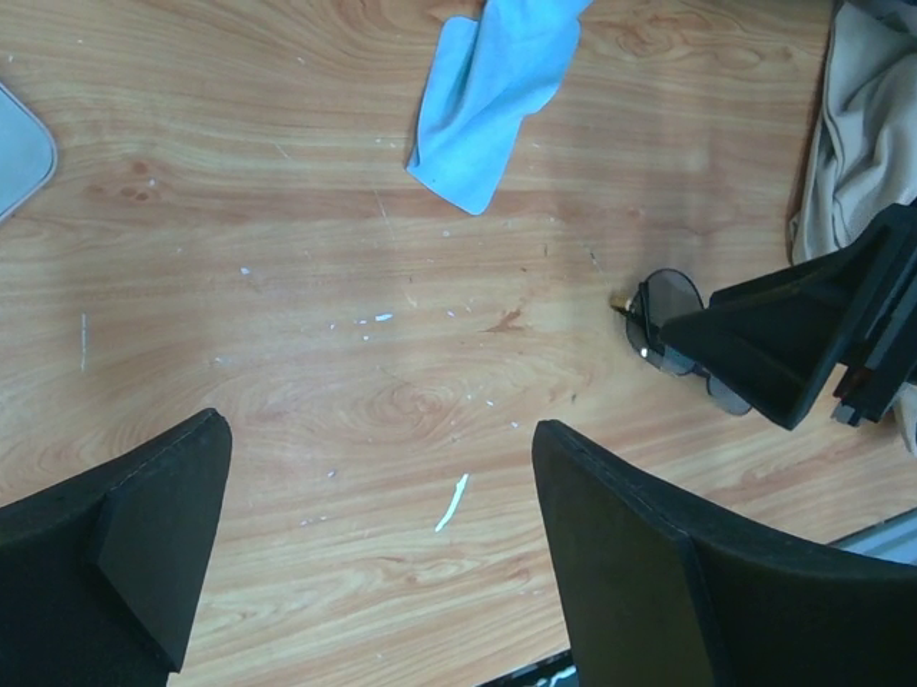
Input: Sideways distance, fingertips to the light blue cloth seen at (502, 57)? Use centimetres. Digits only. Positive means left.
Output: -5.7
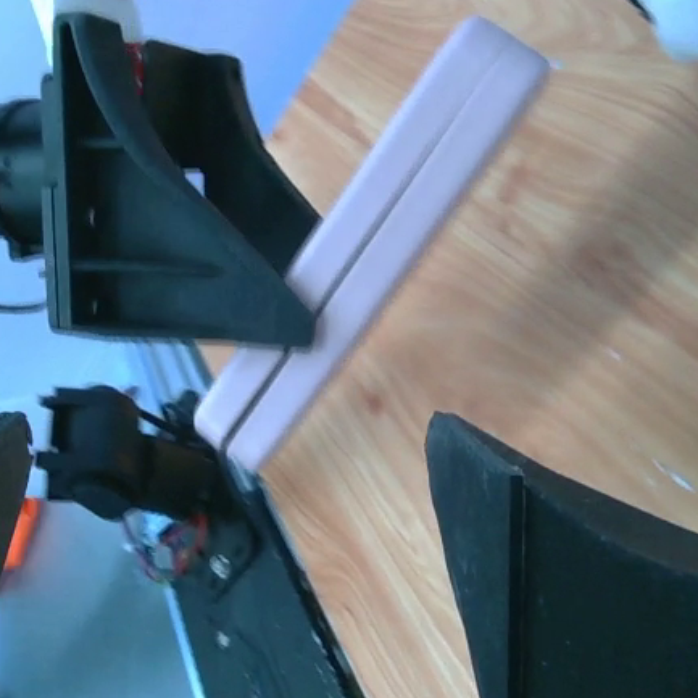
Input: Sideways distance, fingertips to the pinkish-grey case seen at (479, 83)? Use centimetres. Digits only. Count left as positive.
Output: -6.9
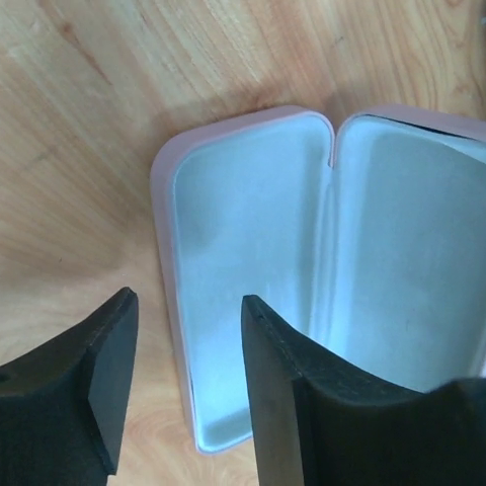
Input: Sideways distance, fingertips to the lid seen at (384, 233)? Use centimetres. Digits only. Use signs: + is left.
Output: -6.9
